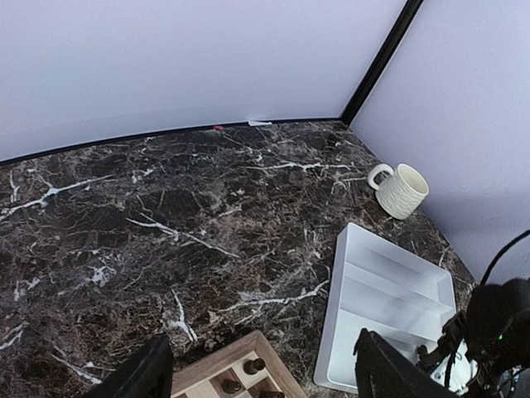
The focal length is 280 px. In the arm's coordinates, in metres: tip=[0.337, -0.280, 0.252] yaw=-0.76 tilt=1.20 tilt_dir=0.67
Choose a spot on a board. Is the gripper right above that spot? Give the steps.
Board: pixel (199, 381)
Where the gripper would land: (191, 390)
Error right in the image ≈ 0.008 m
Error up in the image ≈ 0.010 m
Image right, in the arm's axes = (cos(yaw), sin(yaw)) = (cos(-0.76), sin(-0.76)) = (0.725, -0.689)
Image up, in the arm's axes = (-sin(yaw), cos(yaw)) = (0.689, 0.725)
Move = error right × image right + error up × image up = 0.008 × (0.725, -0.689) + 0.010 × (0.689, 0.725) = (0.013, 0.002) m
Target = tip + move = (0.337, -0.280) + (0.013, 0.002) = (0.350, -0.278) m
Distance to move = √(0.013² + 0.002²) = 0.013 m
Lined up (within 0.02 m)? 0.013 < 0.02, so yes
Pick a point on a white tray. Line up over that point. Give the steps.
White tray: pixel (389, 292)
Where the gripper would land: (191, 390)
Error right in the image ≈ 0.312 m
Error up in the image ≈ 0.155 m
Image right, in the arm's axes = (cos(yaw), sin(yaw)) = (cos(-0.76), sin(-0.76)) = (0.725, -0.689)
Image up, in the arm's axes = (-sin(yaw), cos(yaw)) = (0.689, 0.725)
Move = error right × image right + error up × image up = 0.312 × (0.725, -0.689) + 0.155 × (0.689, 0.725) = (0.333, -0.103) m
Target = tip + move = (0.337, -0.280) + (0.333, -0.103) = (0.670, -0.383) m
Distance to move = √(0.333² + (-0.103)²) = 0.349 m
Lined up before the move (within 0.02 m)? 0.349 ≥ 0.02, so no
